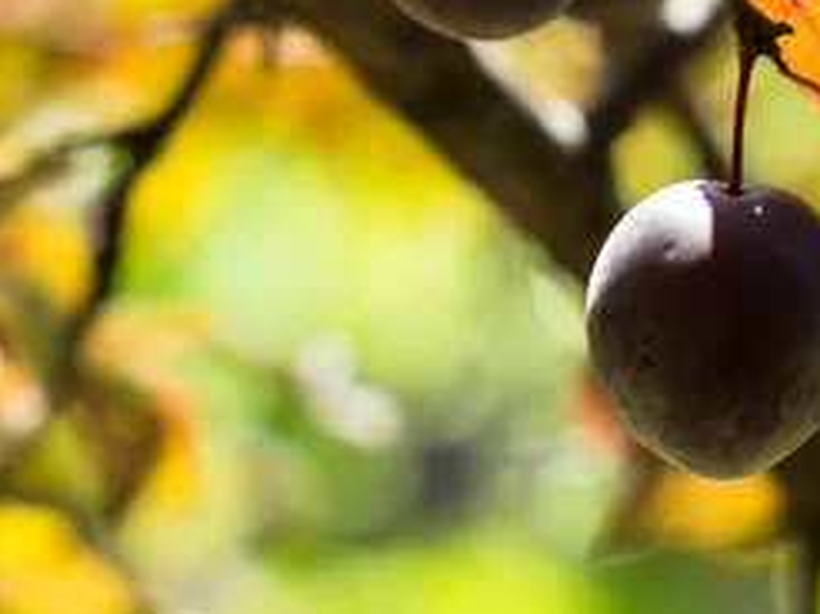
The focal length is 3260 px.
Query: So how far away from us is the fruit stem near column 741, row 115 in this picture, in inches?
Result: Approximately 13.6 inches
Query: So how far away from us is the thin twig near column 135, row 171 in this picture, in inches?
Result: Approximately 17.4 inches
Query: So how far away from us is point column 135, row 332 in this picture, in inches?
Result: Approximately 23.4 inches
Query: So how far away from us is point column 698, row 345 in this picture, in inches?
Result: Approximately 13.1 inches
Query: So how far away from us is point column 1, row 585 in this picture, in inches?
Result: Approximately 24.0 inches
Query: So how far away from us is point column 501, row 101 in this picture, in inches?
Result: Approximately 17.9 inches
